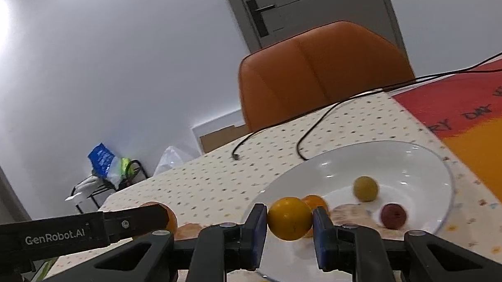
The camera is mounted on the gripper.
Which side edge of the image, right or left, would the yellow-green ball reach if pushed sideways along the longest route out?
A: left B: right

A: left

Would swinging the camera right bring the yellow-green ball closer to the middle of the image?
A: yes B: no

A: yes

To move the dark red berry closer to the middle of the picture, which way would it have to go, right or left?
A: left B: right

A: left

